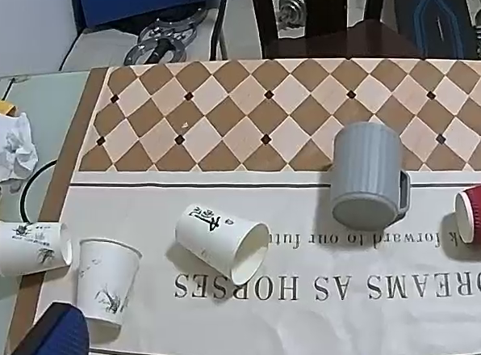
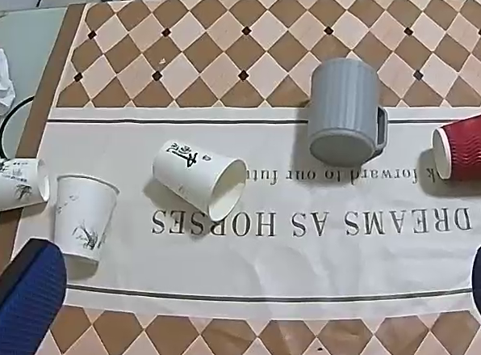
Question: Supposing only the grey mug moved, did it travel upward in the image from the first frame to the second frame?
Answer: yes

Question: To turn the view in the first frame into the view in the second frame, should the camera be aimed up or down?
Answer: down

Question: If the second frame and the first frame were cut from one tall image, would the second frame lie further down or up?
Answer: down

